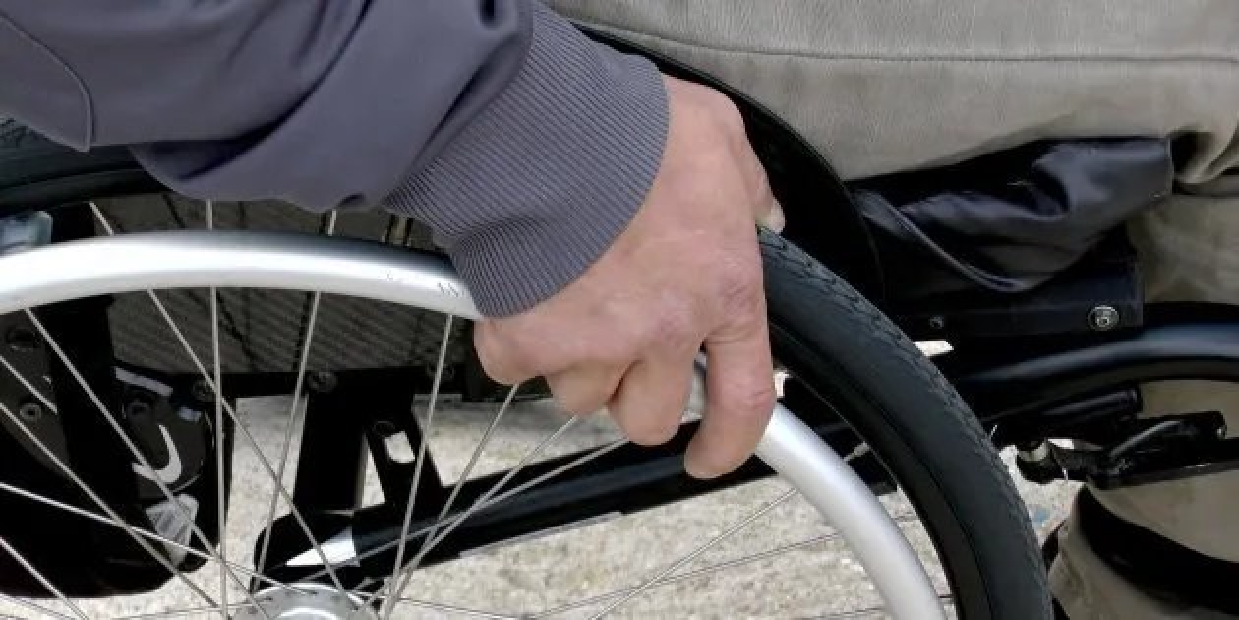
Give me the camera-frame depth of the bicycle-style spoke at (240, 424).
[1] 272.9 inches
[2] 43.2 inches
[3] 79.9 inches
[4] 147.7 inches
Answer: 2
